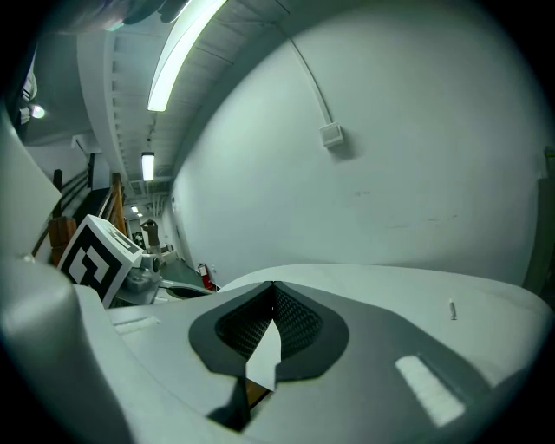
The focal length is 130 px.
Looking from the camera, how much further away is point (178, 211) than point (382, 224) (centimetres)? ~205.3 cm
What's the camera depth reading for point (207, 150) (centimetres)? ~117.9 cm
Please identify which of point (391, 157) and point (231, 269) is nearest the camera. Point (391, 157)
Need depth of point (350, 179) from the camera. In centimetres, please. ~47.3 cm
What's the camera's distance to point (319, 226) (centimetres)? ~60.3 cm
